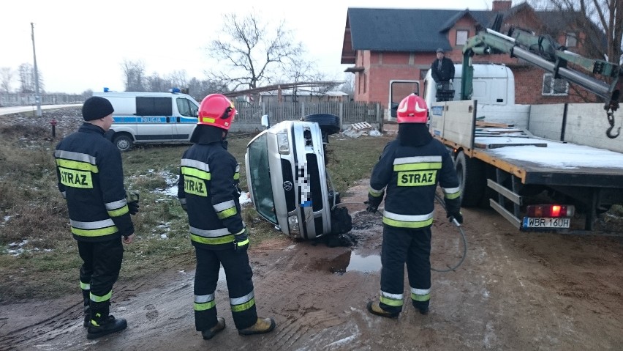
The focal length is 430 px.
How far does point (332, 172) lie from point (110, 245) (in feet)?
25.4

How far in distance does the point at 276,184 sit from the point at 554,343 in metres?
3.12

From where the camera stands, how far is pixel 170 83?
74.4m

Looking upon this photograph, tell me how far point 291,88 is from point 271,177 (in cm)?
2498

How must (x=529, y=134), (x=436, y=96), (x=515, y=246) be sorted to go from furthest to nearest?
(x=436, y=96), (x=529, y=134), (x=515, y=246)

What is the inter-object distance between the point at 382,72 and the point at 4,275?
2809cm

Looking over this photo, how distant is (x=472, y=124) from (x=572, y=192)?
2171mm

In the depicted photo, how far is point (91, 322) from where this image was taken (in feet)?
11.6

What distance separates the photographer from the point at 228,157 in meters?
3.34

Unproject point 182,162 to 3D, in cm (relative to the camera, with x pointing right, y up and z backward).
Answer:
(-104, 11, -346)

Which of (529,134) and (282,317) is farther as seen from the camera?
(529,134)

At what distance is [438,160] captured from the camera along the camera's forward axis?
12.4 feet

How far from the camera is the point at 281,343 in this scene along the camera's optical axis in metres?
3.47

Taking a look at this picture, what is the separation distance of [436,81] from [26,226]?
28.6ft

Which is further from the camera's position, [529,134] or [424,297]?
[529,134]

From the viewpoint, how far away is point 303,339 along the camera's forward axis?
11.5ft

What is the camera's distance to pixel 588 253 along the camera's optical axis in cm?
541

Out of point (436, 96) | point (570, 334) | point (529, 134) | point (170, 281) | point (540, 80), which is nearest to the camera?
point (570, 334)

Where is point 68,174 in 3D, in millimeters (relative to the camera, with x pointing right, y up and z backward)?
(-1982, 6, -3496)

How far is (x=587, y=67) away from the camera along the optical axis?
5422 mm

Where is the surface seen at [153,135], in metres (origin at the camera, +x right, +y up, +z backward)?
(-5.98, 1.50, -16.27)

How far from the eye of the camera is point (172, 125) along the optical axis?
16453mm

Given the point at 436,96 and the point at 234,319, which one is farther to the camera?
the point at 436,96
